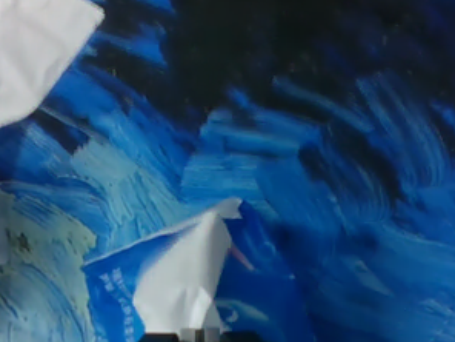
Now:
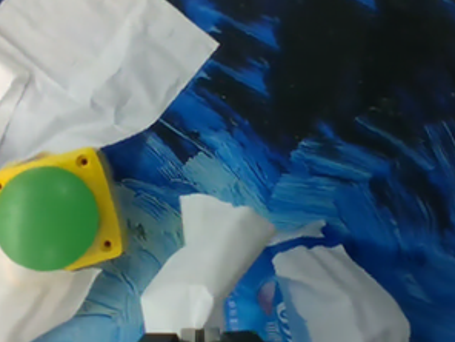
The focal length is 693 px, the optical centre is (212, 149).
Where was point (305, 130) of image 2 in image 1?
[214, 100]
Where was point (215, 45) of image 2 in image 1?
[101, 15]
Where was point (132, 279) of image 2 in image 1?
[15, 303]
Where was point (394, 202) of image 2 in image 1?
[330, 174]
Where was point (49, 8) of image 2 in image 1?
out of view
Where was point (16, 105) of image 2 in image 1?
out of view
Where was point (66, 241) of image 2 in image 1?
out of view
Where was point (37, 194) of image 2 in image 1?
out of view
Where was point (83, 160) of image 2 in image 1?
out of view
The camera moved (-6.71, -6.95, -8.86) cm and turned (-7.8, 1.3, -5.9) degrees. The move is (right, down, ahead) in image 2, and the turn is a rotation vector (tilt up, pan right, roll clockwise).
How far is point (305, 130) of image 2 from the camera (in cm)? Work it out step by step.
In image 1: (214, 100)
Lens distortion: small
With the camera's turn undone = (214, 100) rotated by (7.8, -1.3, 5.9) degrees = (208, 3)
Parallax in y = 3 - 130 = -127 px
Pixels from centre = 3 - 149 = -146 px
Depth = (focal length * move down - pixels from centre * move ahead) / parallax = (693 * (-6.95) - (-146) * (-8.86)) / (-127) = (-4816.35 - 1293.56) / (-127) = -6109.91 / (-127) = 48.1 cm
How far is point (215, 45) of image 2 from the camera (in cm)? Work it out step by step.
In image 1: (101, 15)
Lens distortion: small
With the camera's turn undone = (101, 15) rotated by (7.8, -1.3, 5.9) degrees = (100, -99)
Parallax in y = -99 - 45 = -144 px
Pixels from centre = -99 - 149 = -248 px
Depth = (focal length * move down - pixels from centre * move ahead) / parallax = (693 * (-6.95) - (-248) * (-8.86)) / (-144) = (-4816.35 - 2197.28) / (-144) = -7013.63 / (-144) = 48.7 cm
